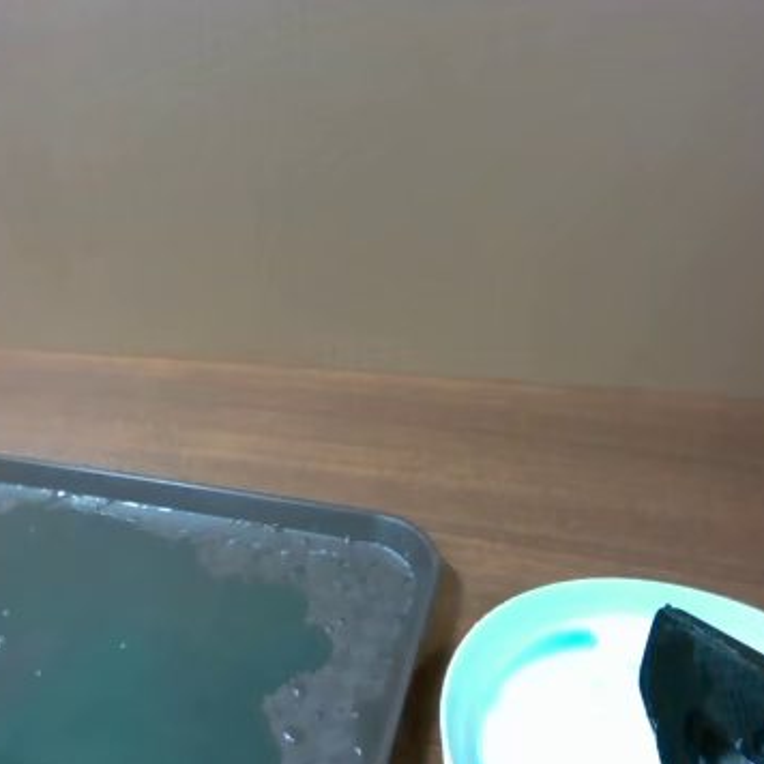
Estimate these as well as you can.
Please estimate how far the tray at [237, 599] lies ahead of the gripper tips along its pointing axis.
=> 0.223 m.
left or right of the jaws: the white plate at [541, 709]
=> Right.
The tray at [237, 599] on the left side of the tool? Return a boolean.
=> True
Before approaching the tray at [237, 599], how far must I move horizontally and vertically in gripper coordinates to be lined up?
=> 0.041 m left and 0.193 m down.
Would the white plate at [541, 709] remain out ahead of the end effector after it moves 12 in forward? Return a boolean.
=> False
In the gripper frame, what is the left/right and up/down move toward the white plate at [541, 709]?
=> 0.099 m right and 0.179 m down.
